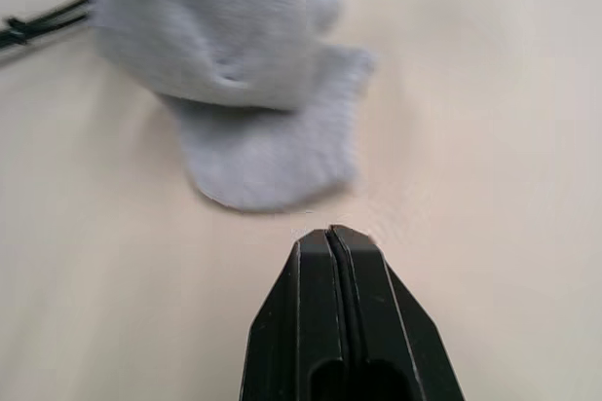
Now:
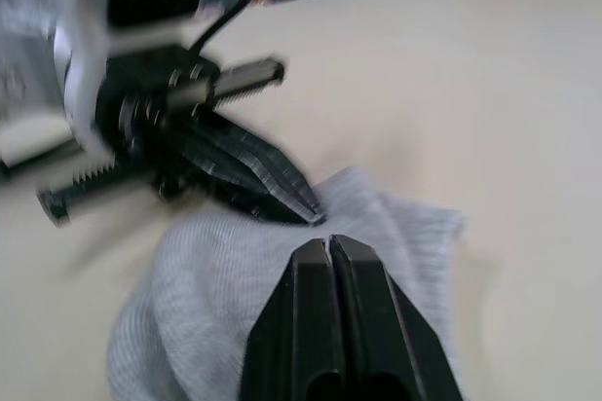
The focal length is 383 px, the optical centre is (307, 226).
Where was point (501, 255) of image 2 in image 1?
[416, 105]
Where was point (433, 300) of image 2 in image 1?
[360, 137]
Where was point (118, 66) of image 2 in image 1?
out of view
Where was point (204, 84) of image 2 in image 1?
out of view
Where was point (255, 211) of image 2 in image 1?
moved
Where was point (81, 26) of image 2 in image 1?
out of view
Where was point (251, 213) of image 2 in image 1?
moved
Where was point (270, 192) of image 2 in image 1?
moved
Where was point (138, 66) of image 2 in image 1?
out of view
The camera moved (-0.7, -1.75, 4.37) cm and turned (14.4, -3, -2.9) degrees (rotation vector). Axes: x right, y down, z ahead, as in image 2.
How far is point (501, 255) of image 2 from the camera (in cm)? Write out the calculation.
Match in image 1: (416, 105)
Lens distortion: small
Corrected for the turn = (416, 105) rotated by (-14.4, 3, 2.9) degrees = (436, 210)
Disparity in x = 436 - 501 = -65 px
Pixels from centre = 436 - 307 = 129 px
Depth = (focal length * move right - pixels from centre * move ahead) / disparity = (383 * (-0.7) - 129 * 4.37) / (-65) = (-268.1 - 563.73) / (-65) = -831.83 / (-65) = 12.8 cm
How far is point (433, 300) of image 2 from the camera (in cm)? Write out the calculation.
Match in image 1: (360, 137)
Lens distortion: small
Corrected for the turn = (360, 137) rotated by (-14.4, 3, 2.9) degrees = (381, 238)
Disparity in y = 238 - 300 = -62 px
Pixels from centre = 238 - 226 = 12 px
Depth = (focal length * move down - pixels from centre * move ahead) / disparity = (383 * (-1.75) - 12 * 4.37) / (-62) = (-670.25 - 52.44) / (-62) = -722.69 / (-62) = 11.7 cm
